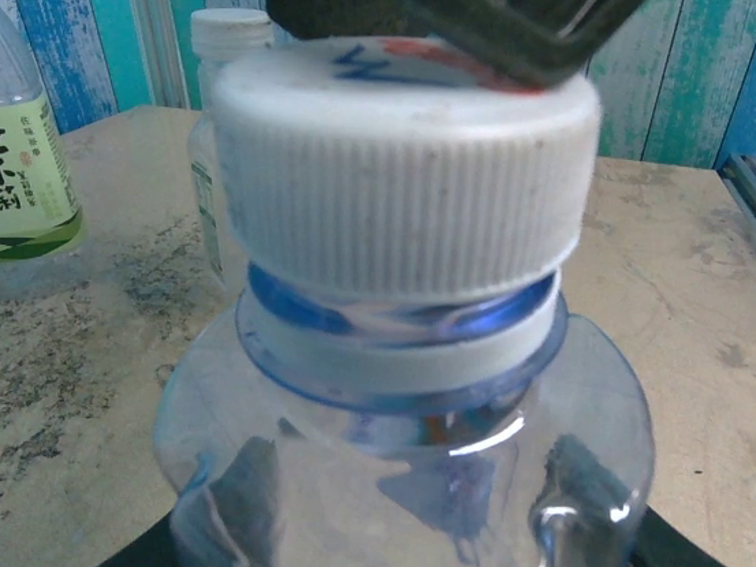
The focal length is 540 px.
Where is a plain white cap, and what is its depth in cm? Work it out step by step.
Position in the image: (223, 32)
Endpoints: (192, 34), (272, 34)
Apparent size = 272 - 192 = 80 px
Actual size ≈ 3.9 cm
Depth = focal length * actual size / apparent size = 540 * 3.9 / 80 = 26.3 cm
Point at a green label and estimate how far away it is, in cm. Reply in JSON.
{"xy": [23, 208], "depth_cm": 29.9}
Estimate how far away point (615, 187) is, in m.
0.512
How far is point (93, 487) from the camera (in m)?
0.219
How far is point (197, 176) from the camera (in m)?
0.301
